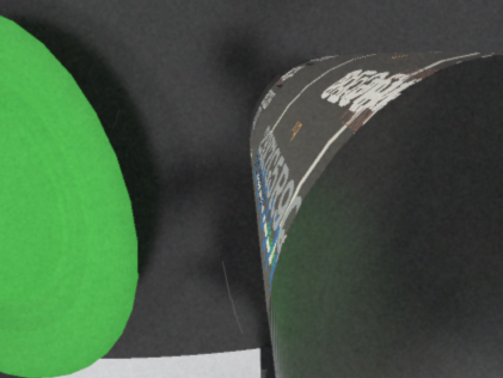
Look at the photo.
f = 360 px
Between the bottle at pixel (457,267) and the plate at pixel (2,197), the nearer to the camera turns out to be the bottle.
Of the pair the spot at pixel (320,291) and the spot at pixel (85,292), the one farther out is the spot at pixel (85,292).
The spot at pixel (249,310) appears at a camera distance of 0.142m.
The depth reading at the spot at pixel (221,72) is 0.111m.
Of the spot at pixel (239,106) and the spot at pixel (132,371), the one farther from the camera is the spot at pixel (132,371).
